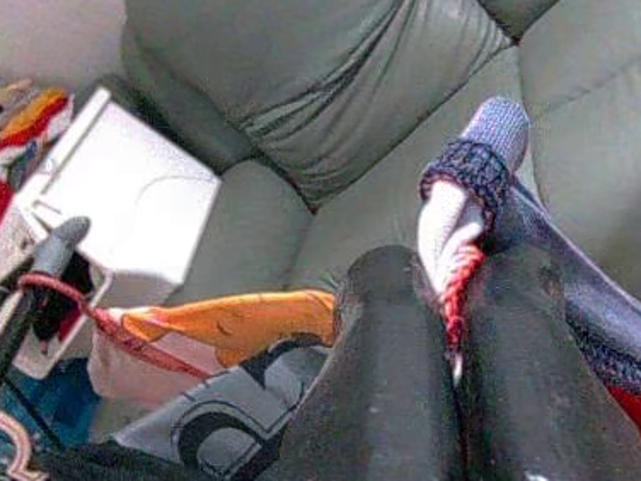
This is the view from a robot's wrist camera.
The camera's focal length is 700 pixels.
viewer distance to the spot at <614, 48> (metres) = 0.823
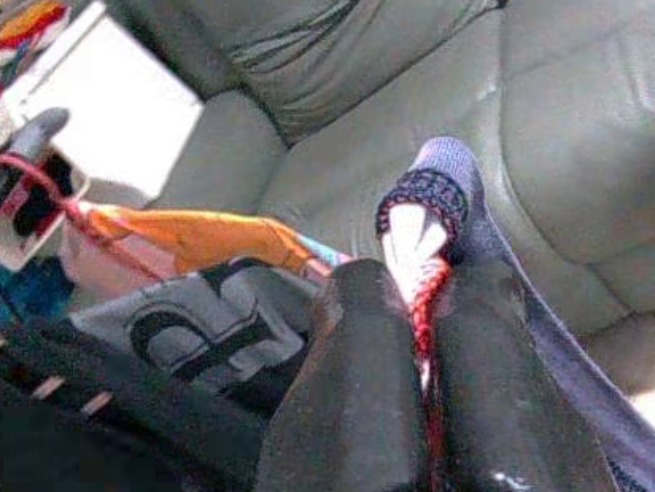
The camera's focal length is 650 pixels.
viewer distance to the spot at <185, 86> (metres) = 1.380
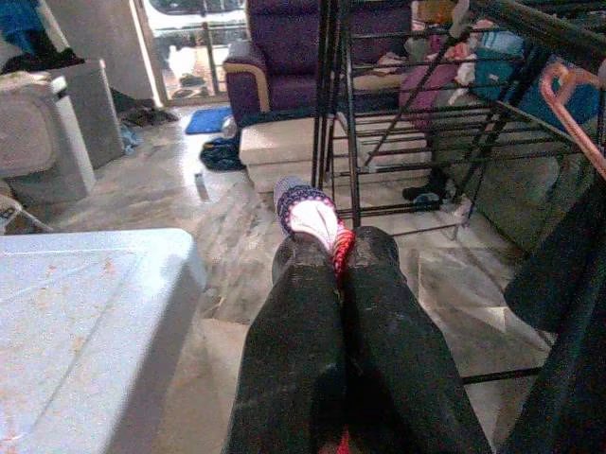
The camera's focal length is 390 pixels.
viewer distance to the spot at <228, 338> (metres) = 1.090
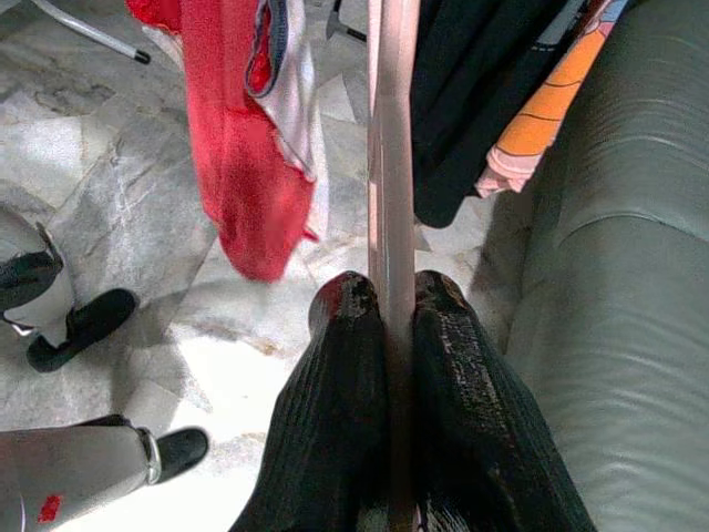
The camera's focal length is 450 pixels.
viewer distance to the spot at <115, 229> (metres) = 0.891
